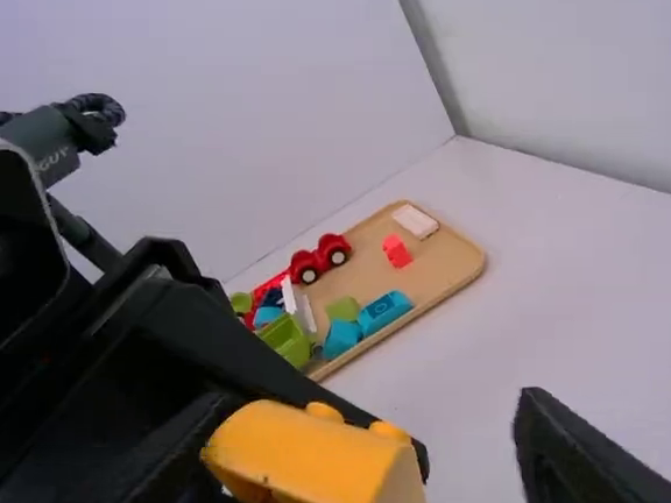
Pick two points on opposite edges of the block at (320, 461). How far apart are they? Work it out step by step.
True size: about 4.0 cm
Edge pixels: (203, 461), (417, 461)
Apparent size = 417 - 203 = 214 px
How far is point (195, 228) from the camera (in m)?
0.767
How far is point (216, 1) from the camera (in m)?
0.663
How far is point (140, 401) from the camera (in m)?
0.123
